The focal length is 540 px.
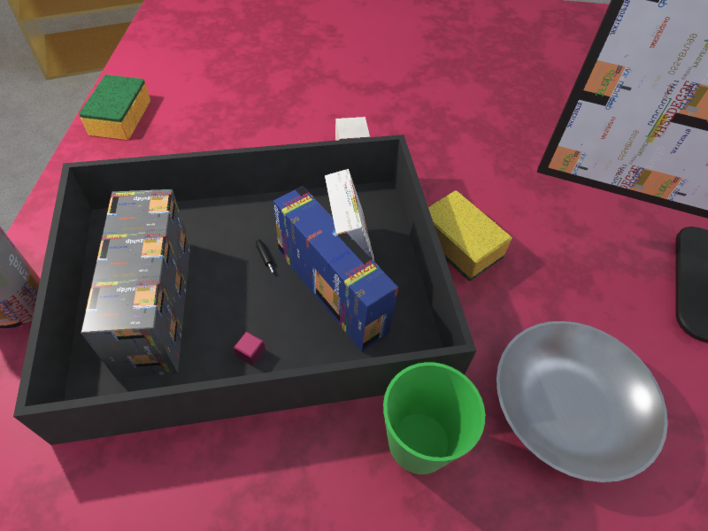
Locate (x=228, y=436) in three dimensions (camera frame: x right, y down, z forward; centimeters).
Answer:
(-12.0, 16.4, 51.5)

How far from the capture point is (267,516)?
0.476 m

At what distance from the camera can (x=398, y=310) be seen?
0.603m

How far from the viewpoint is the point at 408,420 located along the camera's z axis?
1.732 feet

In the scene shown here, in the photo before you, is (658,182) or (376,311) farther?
(658,182)

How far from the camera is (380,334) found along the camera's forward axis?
0.566 metres

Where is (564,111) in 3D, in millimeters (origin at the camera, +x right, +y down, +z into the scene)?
(207, -152, 530)

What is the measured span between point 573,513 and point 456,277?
0.269m

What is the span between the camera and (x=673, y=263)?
26.08 inches

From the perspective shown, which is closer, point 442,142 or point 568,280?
point 568,280

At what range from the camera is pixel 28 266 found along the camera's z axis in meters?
0.556

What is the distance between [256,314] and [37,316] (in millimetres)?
208

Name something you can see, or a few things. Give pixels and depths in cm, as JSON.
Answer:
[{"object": "cup", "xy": [432, 417], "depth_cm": 53.0}, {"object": "box", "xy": [139, 285], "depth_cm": 49.5}, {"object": "plug", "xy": [265, 254], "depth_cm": 62.8}]

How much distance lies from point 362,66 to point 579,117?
43.9 centimetres

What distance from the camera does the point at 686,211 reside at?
570mm

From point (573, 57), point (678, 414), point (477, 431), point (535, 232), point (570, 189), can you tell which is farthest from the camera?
point (573, 57)

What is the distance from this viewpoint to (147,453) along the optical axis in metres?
0.503

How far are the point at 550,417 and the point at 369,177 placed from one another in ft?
1.189
